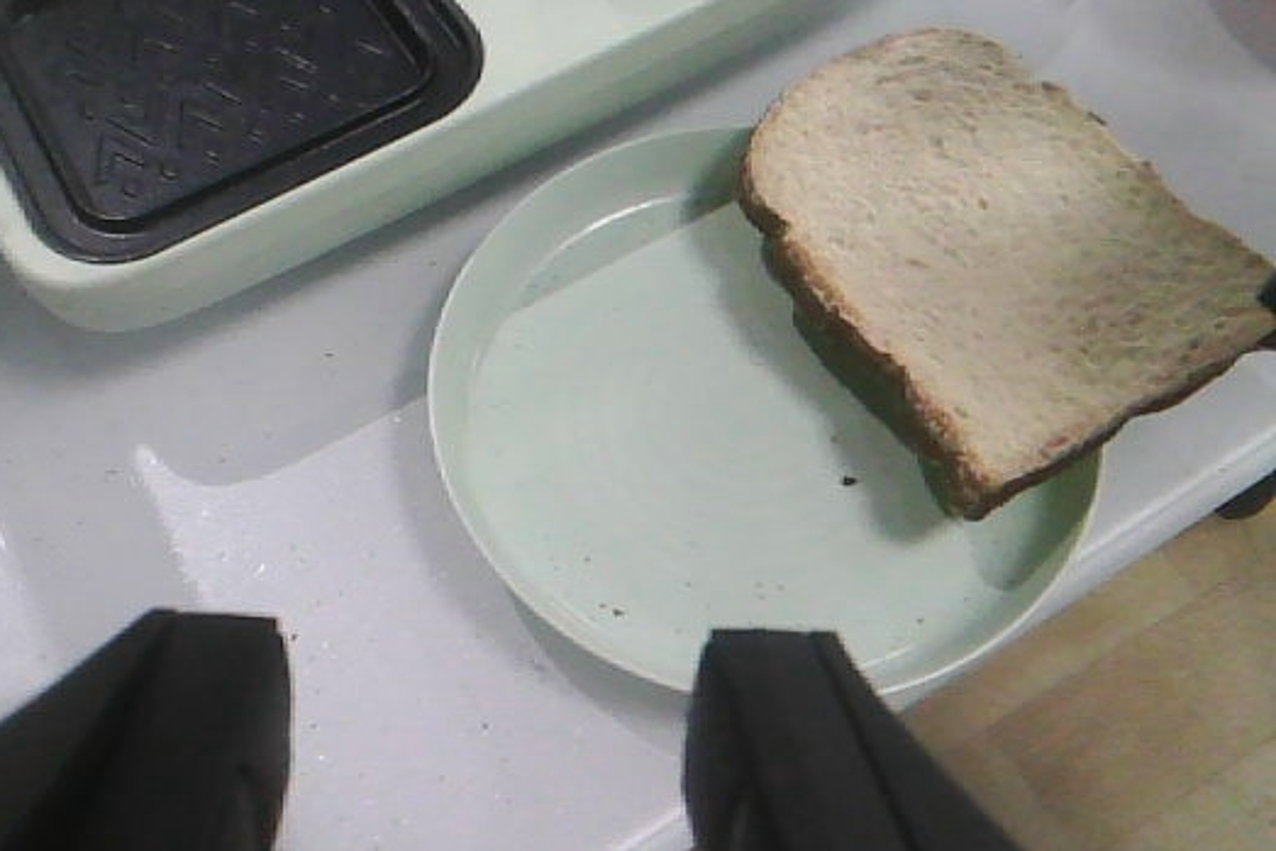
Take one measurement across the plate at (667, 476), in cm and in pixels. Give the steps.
Actual size ≈ 17.8 cm
Edges: (490, 234), (959, 667)
Apparent size = √((959 − 490)² + (667 − 234)²) = 638 px
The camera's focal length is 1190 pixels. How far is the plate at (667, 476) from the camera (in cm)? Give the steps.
Depth = focal length × actual size / apparent size = 1190 × 17.8 / 638 = 33.2 cm
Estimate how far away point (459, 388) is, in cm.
35.1
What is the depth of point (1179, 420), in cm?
35.0
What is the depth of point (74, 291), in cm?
31.9
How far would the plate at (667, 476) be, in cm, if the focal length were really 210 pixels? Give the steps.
Depth = focal length × actual size / apparent size = 210 × 17.8 / 638 = 5.9 cm
